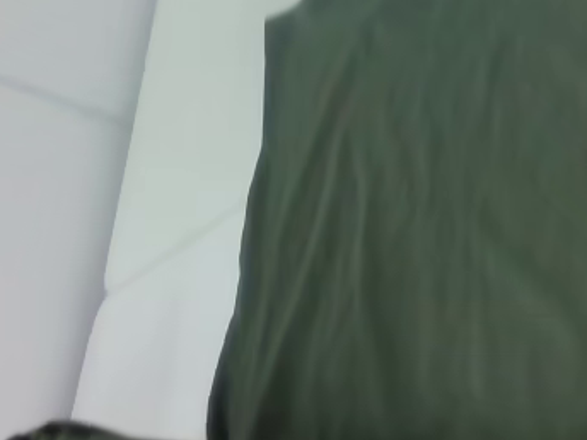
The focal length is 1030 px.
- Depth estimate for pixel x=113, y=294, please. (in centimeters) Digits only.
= 97.0
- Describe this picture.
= A blurry view of a wrinkled dark green cloth covering the right side, with a plain white or pale grey surface to its left.
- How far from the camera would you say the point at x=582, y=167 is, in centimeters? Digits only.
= 43.1
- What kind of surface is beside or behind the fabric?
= A plain, pale surface with faint lines
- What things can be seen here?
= A dark green cloth, a pale surface with thin lines on it, and something dark at the bottom edge.
